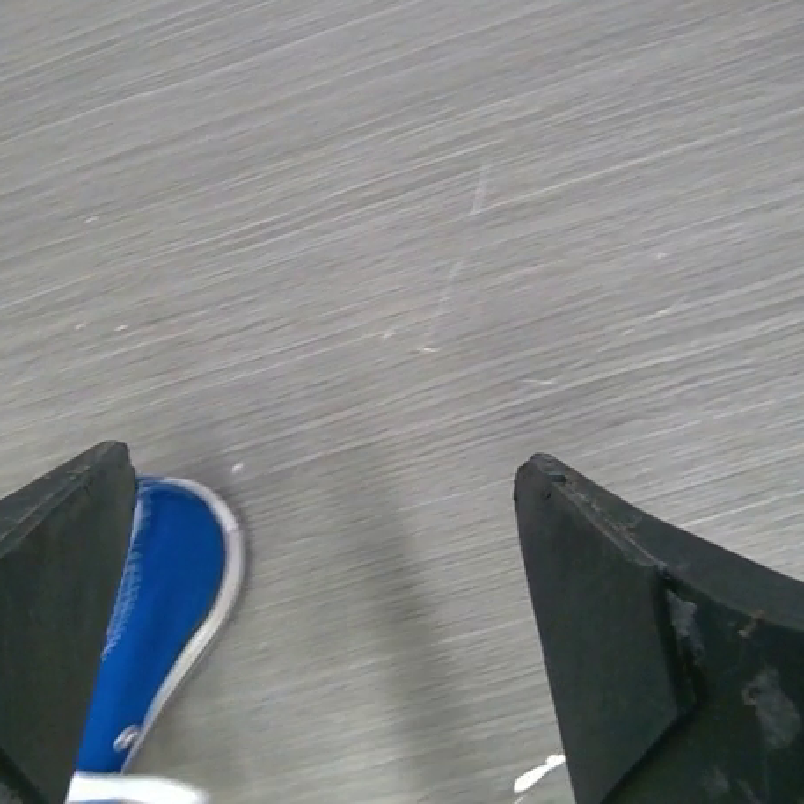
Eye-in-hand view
- What's the distance between the gripper's fingertips and the blue shoe?
- 0.136 metres in a straight line.
